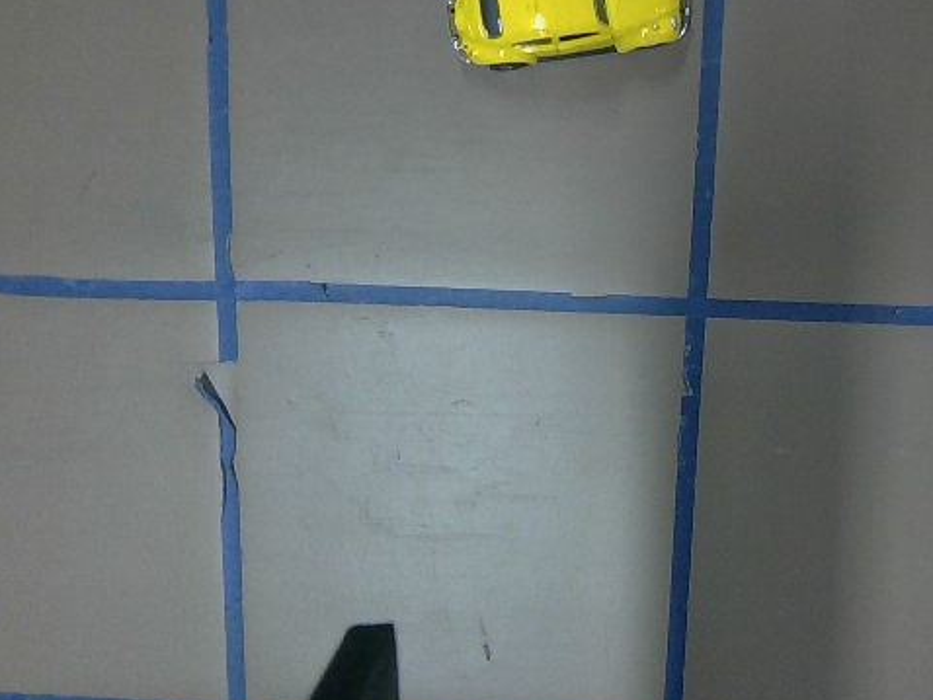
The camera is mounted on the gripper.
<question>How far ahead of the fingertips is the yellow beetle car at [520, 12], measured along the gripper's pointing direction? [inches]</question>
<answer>~10.6 inches</answer>
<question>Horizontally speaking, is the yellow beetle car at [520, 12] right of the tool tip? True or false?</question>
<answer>false</answer>
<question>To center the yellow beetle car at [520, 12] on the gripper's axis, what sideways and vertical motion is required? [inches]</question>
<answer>left: 1.9 inches; up: 6.8 inches</answer>
